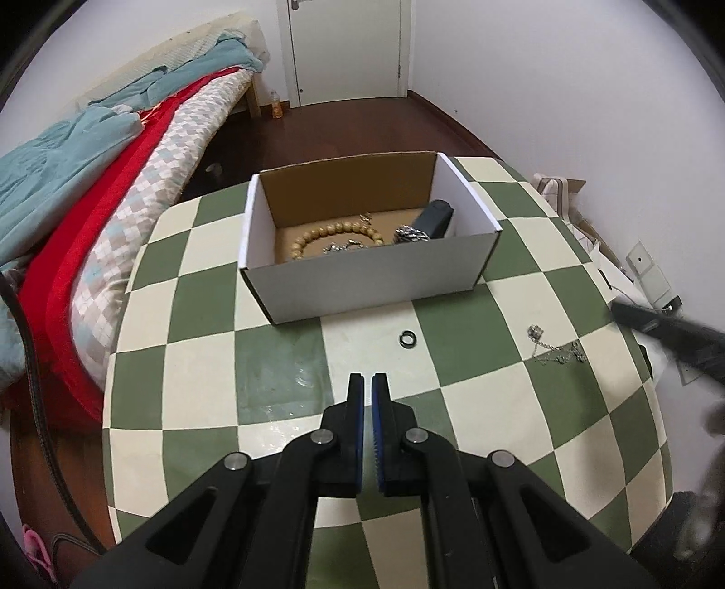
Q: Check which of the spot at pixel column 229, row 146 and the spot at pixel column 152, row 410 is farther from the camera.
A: The spot at pixel column 229, row 146.
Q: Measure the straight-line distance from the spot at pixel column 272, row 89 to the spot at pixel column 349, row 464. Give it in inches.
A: Roughly 92.3 inches.
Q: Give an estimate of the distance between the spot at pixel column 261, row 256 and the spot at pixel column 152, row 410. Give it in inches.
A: Roughly 6.6 inches.
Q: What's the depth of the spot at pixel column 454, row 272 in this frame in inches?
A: Roughly 8.3 inches.
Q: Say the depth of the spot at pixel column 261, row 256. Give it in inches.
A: Roughly 8.1 inches.
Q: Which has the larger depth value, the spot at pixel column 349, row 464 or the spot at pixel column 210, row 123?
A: The spot at pixel column 210, row 123.
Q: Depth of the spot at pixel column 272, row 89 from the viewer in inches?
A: Roughly 60.0 inches.
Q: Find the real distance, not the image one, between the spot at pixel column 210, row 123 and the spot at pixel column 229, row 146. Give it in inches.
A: Roughly 38.1 inches.
